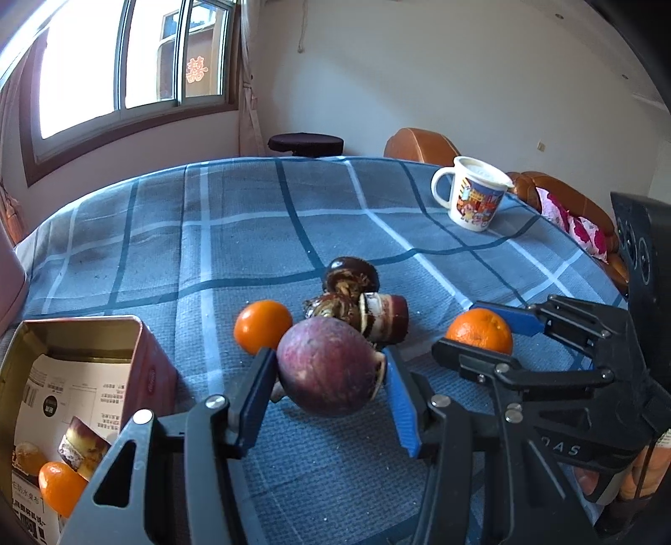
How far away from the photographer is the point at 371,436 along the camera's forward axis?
125mm

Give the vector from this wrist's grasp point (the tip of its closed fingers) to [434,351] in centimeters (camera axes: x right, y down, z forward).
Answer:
(6.3, 0.3, 0.8)

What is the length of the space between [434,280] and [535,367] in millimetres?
131

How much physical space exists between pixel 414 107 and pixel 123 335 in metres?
2.487

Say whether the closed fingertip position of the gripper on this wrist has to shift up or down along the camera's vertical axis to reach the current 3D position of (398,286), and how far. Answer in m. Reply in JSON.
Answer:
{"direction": "up", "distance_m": 0.036}

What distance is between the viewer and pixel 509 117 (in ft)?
5.153

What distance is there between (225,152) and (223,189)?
6.318 feet

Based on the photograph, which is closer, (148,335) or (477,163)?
(148,335)

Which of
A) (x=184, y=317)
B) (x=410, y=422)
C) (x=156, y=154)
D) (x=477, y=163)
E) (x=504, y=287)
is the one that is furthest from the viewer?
(x=156, y=154)

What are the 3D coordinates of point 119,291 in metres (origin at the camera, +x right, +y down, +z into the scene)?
(-0.198, 0.005, 0.185)

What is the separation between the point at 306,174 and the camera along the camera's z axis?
0.327 meters

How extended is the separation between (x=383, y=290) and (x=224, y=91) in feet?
7.328

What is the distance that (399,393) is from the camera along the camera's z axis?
8.7 cm

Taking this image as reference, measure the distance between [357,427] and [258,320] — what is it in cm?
8.5

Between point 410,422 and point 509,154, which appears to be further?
point 509,154

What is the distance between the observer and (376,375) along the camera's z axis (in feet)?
0.351

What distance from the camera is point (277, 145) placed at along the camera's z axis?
1717 mm

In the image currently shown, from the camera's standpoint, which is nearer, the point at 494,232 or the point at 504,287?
the point at 504,287

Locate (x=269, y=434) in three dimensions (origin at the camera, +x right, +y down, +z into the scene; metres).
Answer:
(-0.032, 0.080, 0.120)

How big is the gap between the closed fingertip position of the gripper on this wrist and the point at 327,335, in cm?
2.9

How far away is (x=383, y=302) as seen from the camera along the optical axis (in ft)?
0.535

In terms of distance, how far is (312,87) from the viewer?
1785 millimetres

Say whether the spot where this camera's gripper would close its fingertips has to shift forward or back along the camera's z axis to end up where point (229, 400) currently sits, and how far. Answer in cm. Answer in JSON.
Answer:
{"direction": "back", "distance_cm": 5.4}

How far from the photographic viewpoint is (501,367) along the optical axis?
98mm

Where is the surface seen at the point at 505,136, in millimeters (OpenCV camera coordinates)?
(1723, -1464, 1708)

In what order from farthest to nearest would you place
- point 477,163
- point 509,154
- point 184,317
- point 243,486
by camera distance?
point 509,154
point 477,163
point 184,317
point 243,486

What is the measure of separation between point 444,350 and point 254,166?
310mm
